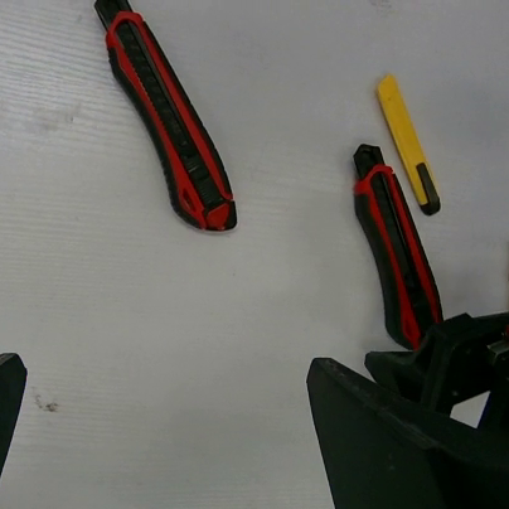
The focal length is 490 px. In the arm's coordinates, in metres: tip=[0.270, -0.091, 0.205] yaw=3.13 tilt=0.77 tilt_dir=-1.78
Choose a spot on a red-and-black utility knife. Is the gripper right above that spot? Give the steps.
Red-and-black utility knife: pixel (202, 195)
Spot straight below the gripper: (125, 298)
Error right in the picture ≈ 0.047 m
Error up in the picture ≈ 0.067 m
Picture right, in the arm's axes = (cos(yaw), sin(yaw)) = (cos(3.13), sin(3.13)) = (-1.000, 0.012)
Picture up, in the arm's axes = (-sin(yaw), cos(yaw)) = (-0.012, -1.000)
Move = error right × picture right + error up × picture up = 0.047 × (-1.000, 0.012) + 0.067 × (-0.012, -1.000) = (-0.048, -0.066) m
Target = tip + move = (0.270, -0.091) + (-0.048, -0.066) = (0.222, -0.157) m
Length of the move = √((-0.048)² + (-0.066)²) = 0.082 m
Lined up (within 0.02 m)? 0.082 ≥ 0.02, so no
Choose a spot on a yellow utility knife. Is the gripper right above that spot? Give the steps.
Yellow utility knife: pixel (420, 173)
Spot straight below the gripper: (125, 298)
Error right in the picture ≈ 0.205 m
Error up in the picture ≈ 0.086 m
Picture right, in the arm's axes = (cos(yaw), sin(yaw)) = (cos(3.13), sin(3.13)) = (-1.000, 0.012)
Picture up, in the arm's axes = (-sin(yaw), cos(yaw)) = (-0.012, -1.000)
Move = error right × picture right + error up × picture up = 0.205 × (-1.000, 0.012) + 0.086 × (-0.012, -1.000) = (-0.206, -0.084) m
Target = tip + move = (0.270, -0.091) + (-0.206, -0.084) = (0.064, -0.175) m
Length of the move = √((-0.206)² + (-0.084)²) = 0.222 m
Lined up (within 0.02 m)? 0.222 ≥ 0.02, so no
